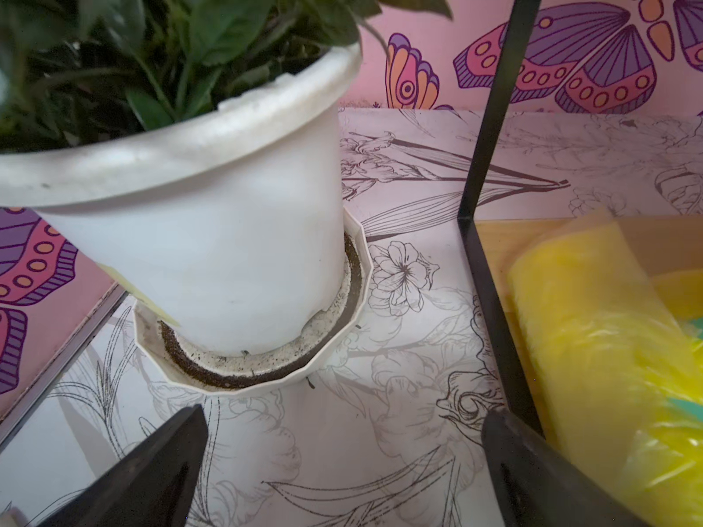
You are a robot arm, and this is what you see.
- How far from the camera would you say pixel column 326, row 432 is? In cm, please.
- 16.1 centimeters
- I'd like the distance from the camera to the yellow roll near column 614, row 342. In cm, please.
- 11.8 centimeters
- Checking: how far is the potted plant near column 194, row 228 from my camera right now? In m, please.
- 0.092 meters
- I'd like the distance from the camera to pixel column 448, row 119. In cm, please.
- 37.4 centimeters
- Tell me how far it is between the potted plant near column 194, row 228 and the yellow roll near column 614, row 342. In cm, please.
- 15.9 centimeters
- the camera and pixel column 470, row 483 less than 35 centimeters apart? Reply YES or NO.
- YES
